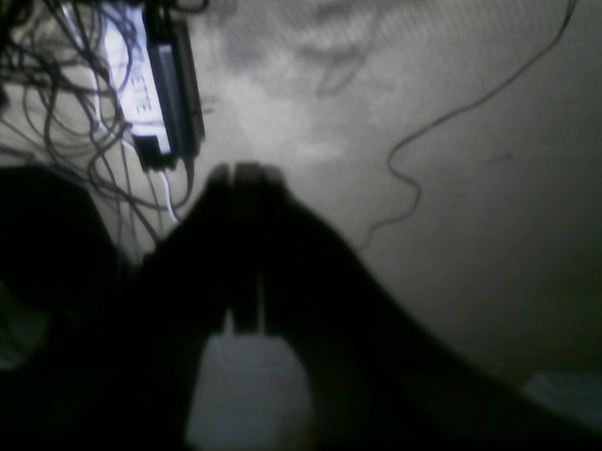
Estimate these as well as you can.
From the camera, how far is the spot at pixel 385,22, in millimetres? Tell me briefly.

Estimated at 615 millimeters.

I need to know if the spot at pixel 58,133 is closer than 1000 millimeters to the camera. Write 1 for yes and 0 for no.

1

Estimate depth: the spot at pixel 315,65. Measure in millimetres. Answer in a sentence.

Its depth is about 641 millimeters.

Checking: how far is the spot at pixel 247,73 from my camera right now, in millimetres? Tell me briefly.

636 millimeters, roughly.

